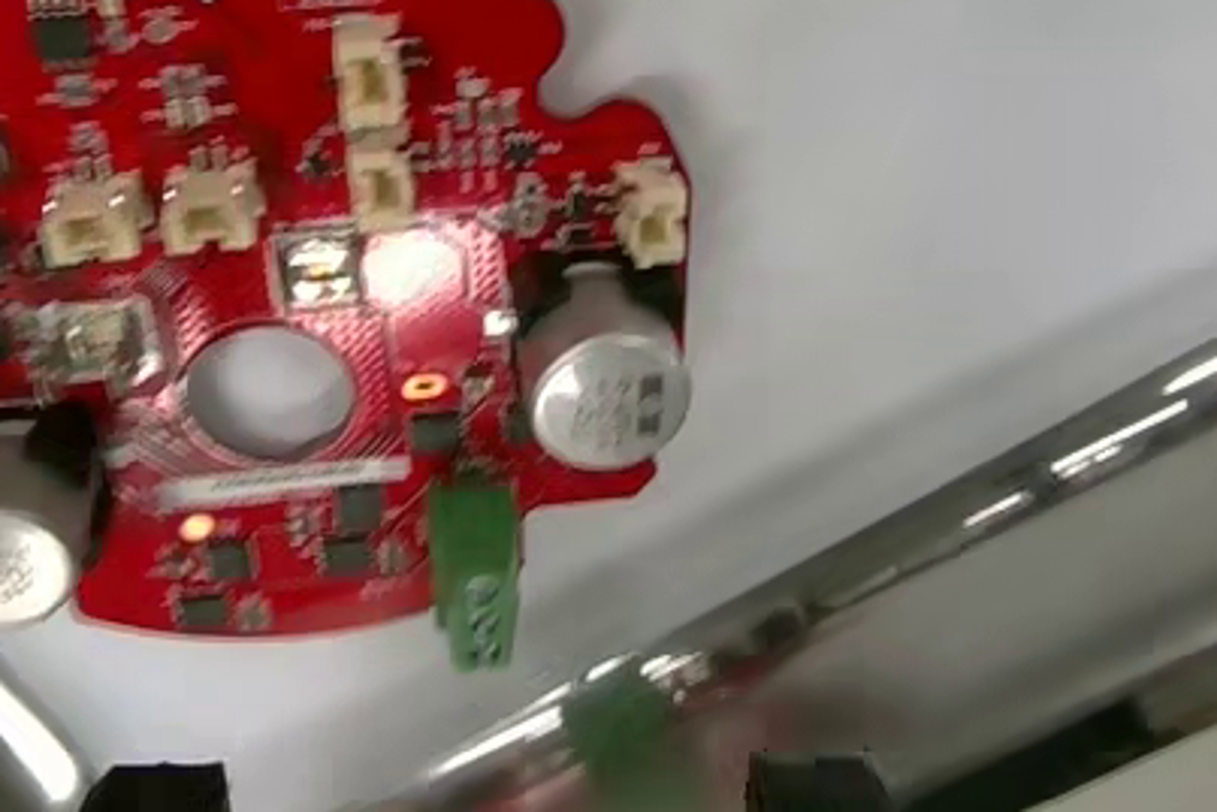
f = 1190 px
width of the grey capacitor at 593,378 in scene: 1.7 centimetres
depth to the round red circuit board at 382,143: 11.2 centimetres
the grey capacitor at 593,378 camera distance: 11.2 centimetres
